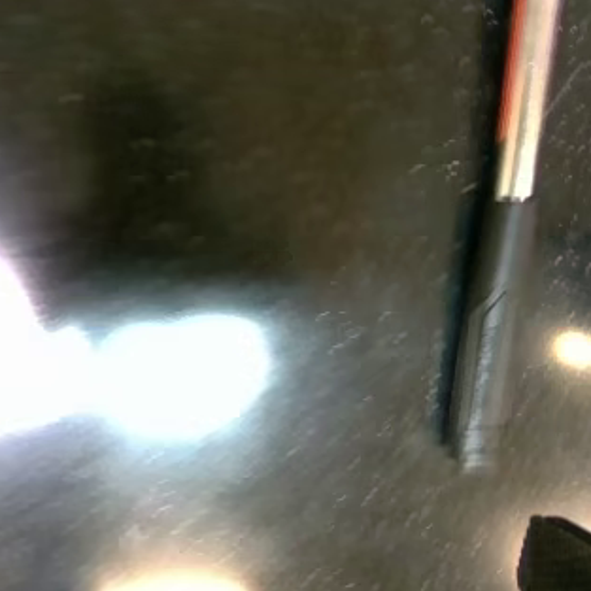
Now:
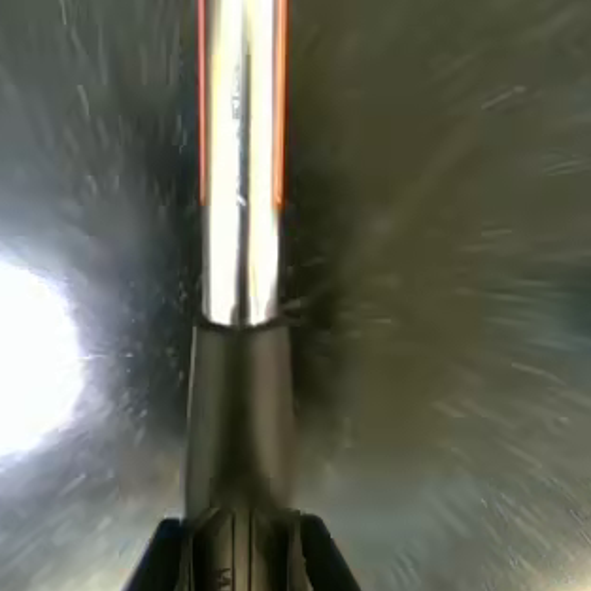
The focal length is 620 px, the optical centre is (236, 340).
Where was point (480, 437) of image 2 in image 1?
[582, 280]
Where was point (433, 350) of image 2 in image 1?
[557, 221]
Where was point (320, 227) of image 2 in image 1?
[494, 140]
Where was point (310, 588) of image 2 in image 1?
on the gripper
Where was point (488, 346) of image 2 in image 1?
[590, 218]
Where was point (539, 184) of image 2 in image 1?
out of view
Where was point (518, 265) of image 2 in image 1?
out of view
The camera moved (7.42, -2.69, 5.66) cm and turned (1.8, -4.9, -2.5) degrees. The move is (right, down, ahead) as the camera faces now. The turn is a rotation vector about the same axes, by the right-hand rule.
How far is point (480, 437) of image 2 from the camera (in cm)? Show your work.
Match in image 1: (582, 280)
Lens distortion: small
Without the rotation = (582, 280) rotated by (-1.8, 4.9, 2.5) degrees = (656, 314)
Parallax in x = 656 − 480 = 176 px
Pixels from centre = 656 − 236 = 420 px
Depth = (focal length × move right − pixels from centre × move ahead) / parallax = (620 × 7.42 − 420 × 5.66) / 176 = (4600.4 − 2377.2) / 176 = 2223.2 / 176 = 12.6 cm
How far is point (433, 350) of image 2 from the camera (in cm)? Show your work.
Match in image 1: (557, 221)
Lens distortion: small
Without the rotation = (557, 221) rotated by (-1.8, 4.9, 2.5) degrees = (630, 252)
Parallax in x = 630 − 433 = 197 px
Pixels from centre = 630 − 236 = 394 px
Depth = (focal length × move right − pixels from centre × move ahead) / parallax = (620 × 7.42 − 394 × 5.66) / 197 = (4600.4 − 2230.04) / 197 = 2370.36 / 197 = 12.0 cm
